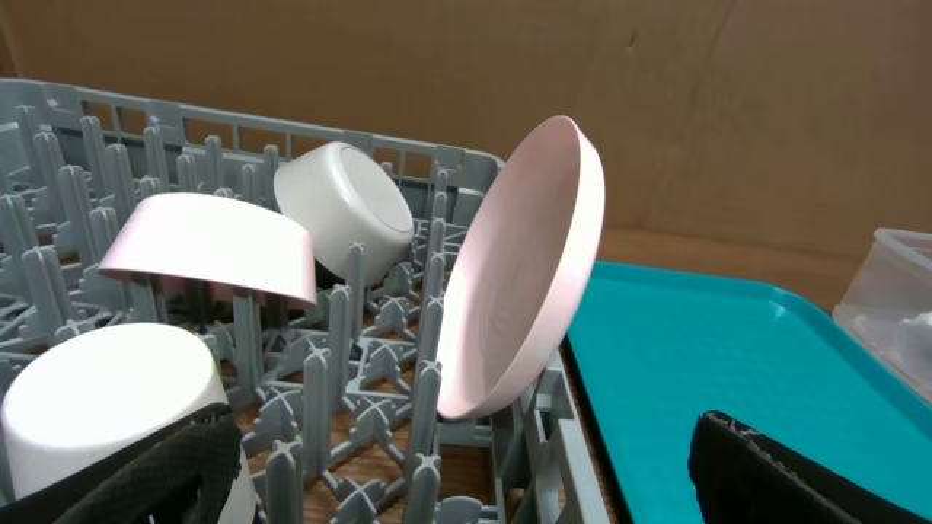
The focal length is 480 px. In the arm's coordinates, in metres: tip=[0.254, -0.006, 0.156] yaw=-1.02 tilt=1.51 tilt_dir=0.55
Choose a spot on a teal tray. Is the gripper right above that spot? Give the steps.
Teal tray: at (693, 344)
Spot straight below the gripper: below the picture
Error right in the picture ~ 0.241 m
Error up in the picture ~ 0.276 m
Picture right, in the arm's axes = (cos(yaw), sin(yaw)) = (cos(-1.02), sin(-1.02)) = (0.523, -0.852)
Picture up, in the arm's axes = (-sin(yaw), cos(yaw)) = (0.852, 0.523)
Move = error right * picture right + error up * picture up = 0.241 * (0.523, -0.852) + 0.276 * (0.852, 0.523) = (0.361, -0.061) m
Goal = tip + move = (0.254, -0.006) + (0.361, -0.061) = (0.615, -0.067) m
Distance to move = sqrt(0.361**2 + (-0.061)**2) = 0.366 m
Lined up (within 0.02 m)? 0.366 >= 0.02, so no
